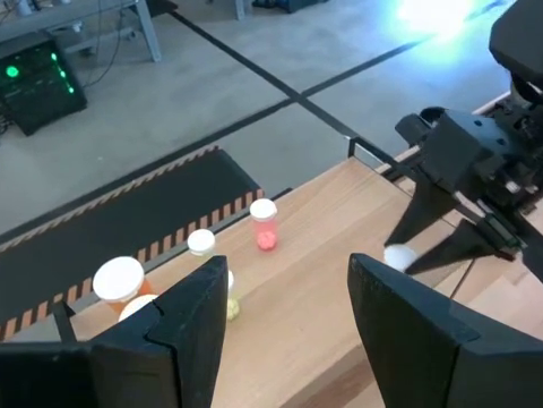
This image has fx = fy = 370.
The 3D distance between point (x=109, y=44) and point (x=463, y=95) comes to 257 centimeters.
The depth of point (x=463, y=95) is 226 centimeters.
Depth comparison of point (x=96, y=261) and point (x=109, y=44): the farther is point (x=109, y=44).
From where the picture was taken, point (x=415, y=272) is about 32 centimeters away.
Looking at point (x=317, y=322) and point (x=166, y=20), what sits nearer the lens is point (x=317, y=322).
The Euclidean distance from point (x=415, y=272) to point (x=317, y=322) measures 11 centimeters.
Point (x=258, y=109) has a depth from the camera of 229 centimeters.
